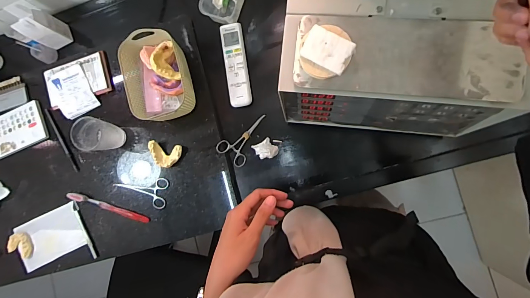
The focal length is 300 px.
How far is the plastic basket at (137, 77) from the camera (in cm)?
61.1
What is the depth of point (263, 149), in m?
0.595
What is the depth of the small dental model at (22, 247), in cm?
68.0
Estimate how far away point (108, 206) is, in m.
0.642
